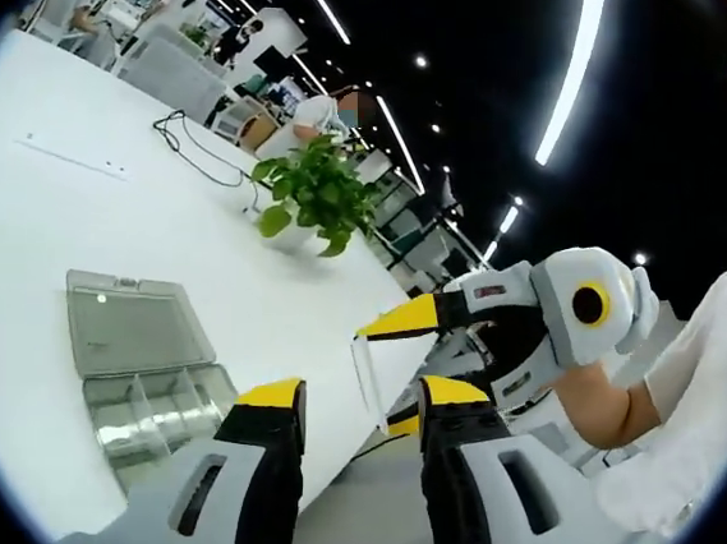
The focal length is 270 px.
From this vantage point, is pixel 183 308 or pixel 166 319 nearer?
pixel 166 319

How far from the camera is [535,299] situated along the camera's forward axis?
161 mm

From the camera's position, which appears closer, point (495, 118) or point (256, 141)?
point (495, 118)

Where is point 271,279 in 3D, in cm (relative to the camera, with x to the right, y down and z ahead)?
(-19.9, 1.6, 56.0)

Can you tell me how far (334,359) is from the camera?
53.2cm

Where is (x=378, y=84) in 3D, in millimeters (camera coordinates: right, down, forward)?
(299, -3482, 4154)

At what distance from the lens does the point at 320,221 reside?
65.6 cm

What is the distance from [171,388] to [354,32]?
501.3 cm

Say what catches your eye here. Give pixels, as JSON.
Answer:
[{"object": "clear divider", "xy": [373, 372]}]

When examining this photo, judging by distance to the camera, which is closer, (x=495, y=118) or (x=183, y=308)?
(x=183, y=308)

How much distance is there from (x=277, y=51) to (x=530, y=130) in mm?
3454

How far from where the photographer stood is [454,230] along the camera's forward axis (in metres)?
5.504

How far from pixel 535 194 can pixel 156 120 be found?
169.25 inches

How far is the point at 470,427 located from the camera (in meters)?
0.066

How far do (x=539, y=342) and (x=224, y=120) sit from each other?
9.838 ft

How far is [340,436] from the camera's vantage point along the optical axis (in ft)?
1.217

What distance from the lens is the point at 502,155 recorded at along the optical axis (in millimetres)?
3318

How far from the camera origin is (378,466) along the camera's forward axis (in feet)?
1.021
